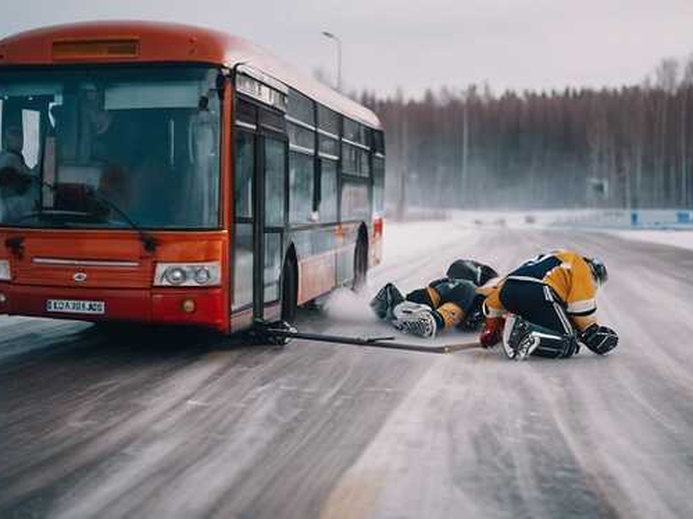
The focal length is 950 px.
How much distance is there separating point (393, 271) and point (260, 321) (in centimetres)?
1116

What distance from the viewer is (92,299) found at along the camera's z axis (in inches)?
337

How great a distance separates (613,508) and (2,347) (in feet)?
22.8

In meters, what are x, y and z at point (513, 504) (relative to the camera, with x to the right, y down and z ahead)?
(0.81, 1.20, 4.62)

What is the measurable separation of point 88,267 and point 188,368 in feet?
4.14

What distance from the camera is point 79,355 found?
30.2 feet

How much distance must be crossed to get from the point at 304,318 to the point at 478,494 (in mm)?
8052

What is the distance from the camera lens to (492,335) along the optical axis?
9.81m

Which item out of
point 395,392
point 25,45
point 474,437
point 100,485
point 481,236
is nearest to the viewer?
point 100,485

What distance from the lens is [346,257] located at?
1444cm

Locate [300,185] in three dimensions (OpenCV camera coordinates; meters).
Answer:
(-0.53, -0.87, 11.16)

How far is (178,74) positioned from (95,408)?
10.7ft

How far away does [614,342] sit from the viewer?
928 cm

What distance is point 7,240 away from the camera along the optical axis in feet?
28.8

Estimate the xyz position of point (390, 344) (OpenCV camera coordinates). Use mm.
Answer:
(455, 873, 9716)

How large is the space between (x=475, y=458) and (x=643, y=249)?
29.9 m

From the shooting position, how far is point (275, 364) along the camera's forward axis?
887 centimetres

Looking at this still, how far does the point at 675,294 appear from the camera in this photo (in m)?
16.3

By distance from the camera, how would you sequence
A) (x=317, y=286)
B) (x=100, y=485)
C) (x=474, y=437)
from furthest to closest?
(x=317, y=286) → (x=474, y=437) → (x=100, y=485)

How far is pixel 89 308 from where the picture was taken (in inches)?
337

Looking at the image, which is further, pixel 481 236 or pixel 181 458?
pixel 481 236

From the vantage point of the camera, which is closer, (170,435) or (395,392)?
(170,435)
